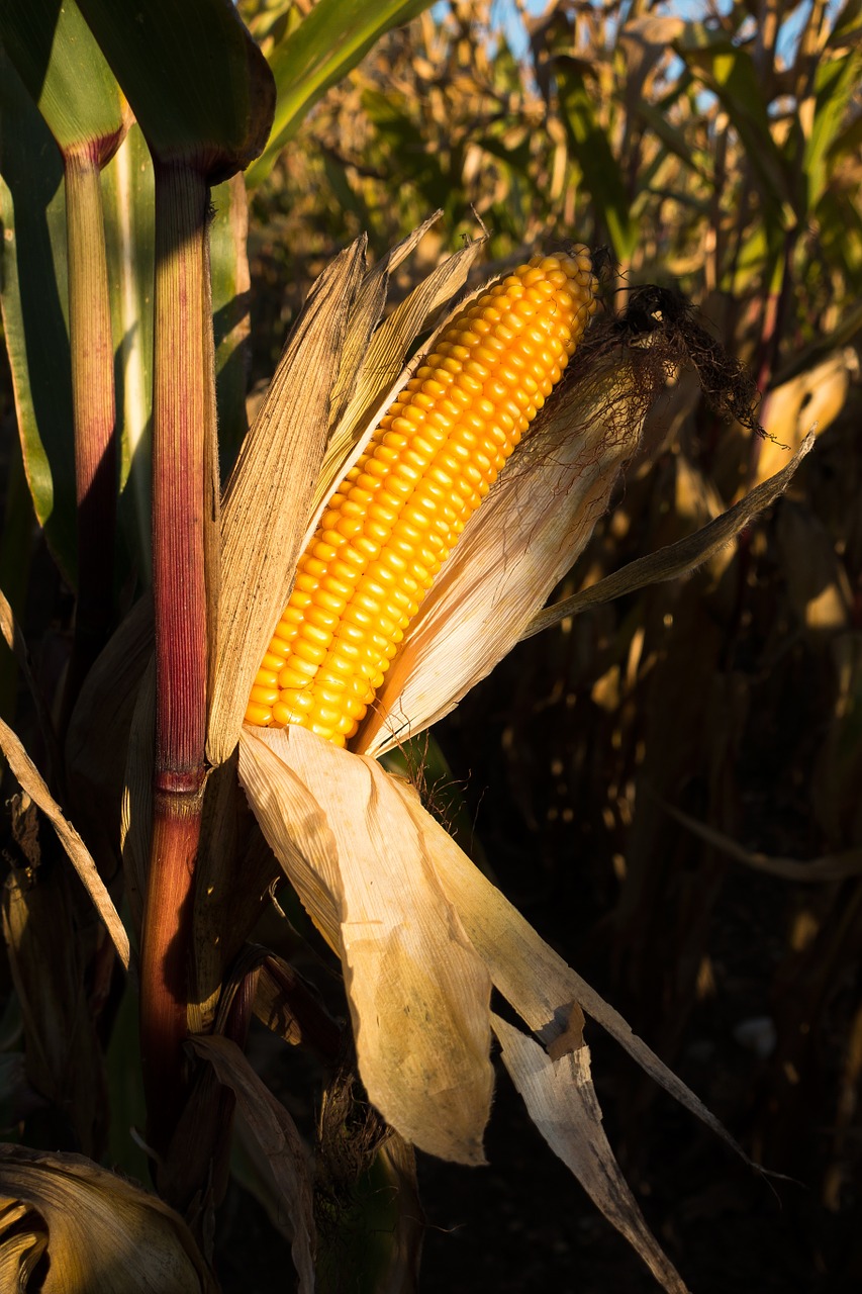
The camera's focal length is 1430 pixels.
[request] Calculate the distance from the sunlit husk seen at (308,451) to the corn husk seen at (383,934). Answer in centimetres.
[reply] 14.7cm.
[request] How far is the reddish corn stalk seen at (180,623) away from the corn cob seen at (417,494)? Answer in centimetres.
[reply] 11.9cm.
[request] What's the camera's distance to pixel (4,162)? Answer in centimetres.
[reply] 52.7cm.
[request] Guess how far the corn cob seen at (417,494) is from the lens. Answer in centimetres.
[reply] 49.1cm.
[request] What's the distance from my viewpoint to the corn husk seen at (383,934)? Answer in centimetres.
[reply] 40.9cm.
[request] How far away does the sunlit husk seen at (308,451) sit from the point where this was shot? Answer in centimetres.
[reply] 43.8cm.
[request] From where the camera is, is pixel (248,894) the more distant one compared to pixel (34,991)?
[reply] No.
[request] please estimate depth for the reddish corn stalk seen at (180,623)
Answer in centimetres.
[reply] 40.3cm.
